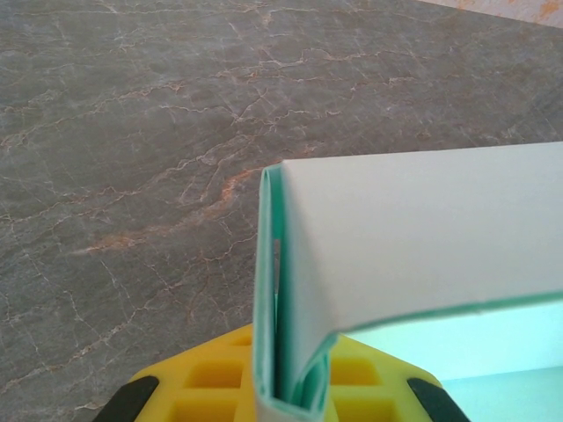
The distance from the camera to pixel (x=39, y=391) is 16.1 cm.
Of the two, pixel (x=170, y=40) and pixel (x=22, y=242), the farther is pixel (x=170, y=40).
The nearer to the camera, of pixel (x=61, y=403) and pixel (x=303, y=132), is pixel (x=61, y=403).
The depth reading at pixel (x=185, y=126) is 25.2 cm.
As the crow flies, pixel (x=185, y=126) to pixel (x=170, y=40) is 9.1 cm.
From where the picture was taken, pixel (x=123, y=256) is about 19.9 cm away.
